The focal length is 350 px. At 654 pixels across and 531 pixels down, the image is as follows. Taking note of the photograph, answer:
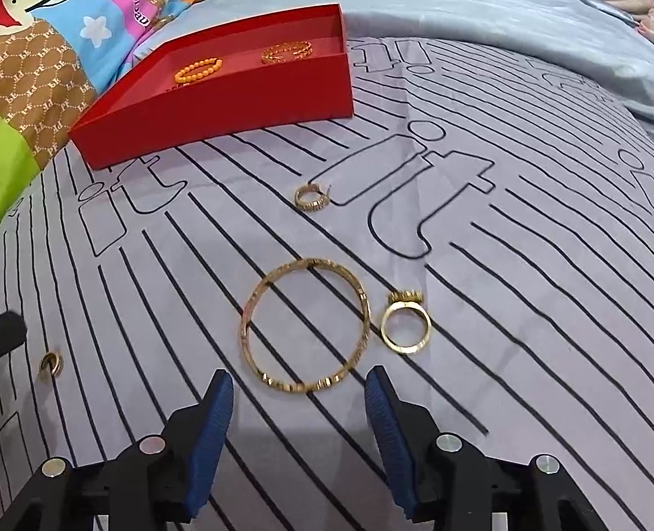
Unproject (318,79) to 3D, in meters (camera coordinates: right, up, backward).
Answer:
(-0.004, 0.125, -0.209)

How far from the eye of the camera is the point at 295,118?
0.235m

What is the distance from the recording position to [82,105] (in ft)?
1.177

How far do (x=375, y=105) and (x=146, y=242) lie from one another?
7.47 inches

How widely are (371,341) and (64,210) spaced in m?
0.272

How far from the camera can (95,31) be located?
1.149ft

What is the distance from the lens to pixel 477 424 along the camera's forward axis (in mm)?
108

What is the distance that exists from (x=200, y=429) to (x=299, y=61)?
8.40 inches

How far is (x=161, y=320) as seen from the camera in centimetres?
15.3

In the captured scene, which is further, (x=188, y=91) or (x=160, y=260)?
(x=188, y=91)

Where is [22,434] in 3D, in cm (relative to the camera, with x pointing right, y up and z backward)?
(-16.6, -9.0, -11.7)

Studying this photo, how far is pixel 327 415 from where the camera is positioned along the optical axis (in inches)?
4.66

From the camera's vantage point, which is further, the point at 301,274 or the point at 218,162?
the point at 218,162

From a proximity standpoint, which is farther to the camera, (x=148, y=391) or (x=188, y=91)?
(x=188, y=91)

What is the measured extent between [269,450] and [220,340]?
0.053m

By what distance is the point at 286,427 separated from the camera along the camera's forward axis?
0.117 metres

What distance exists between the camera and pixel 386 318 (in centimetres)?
13.9

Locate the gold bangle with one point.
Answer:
[306, 325]
